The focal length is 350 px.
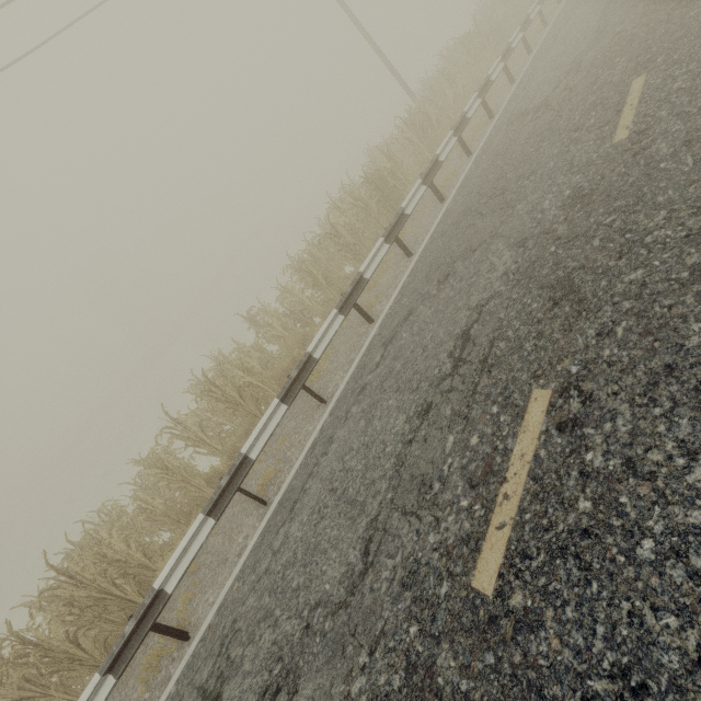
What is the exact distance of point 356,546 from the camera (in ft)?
12.0

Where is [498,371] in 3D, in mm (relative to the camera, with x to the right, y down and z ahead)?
(1593, 229, 3762)

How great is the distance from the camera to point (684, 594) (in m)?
1.89

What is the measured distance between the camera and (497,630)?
235 centimetres

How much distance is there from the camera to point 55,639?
565 centimetres

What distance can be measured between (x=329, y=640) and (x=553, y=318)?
150 inches

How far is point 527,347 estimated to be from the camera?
3.69 metres

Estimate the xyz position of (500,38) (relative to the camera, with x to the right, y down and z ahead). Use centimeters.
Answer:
(622, -1296, 1458)

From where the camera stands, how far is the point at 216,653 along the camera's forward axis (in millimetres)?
4230

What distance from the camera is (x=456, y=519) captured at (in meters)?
3.05

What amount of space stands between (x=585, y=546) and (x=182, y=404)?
21.6 metres

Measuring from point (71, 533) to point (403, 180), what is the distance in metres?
25.1

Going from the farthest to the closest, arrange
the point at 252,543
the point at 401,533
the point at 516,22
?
the point at 516,22 > the point at 252,543 > the point at 401,533

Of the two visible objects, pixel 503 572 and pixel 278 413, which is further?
pixel 278 413

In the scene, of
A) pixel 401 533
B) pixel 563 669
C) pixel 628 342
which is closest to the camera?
pixel 563 669

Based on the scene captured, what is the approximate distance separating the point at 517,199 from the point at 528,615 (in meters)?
5.74

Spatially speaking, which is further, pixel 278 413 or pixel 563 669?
pixel 278 413

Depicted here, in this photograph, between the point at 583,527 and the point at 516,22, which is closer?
the point at 583,527

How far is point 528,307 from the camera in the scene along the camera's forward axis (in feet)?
13.3
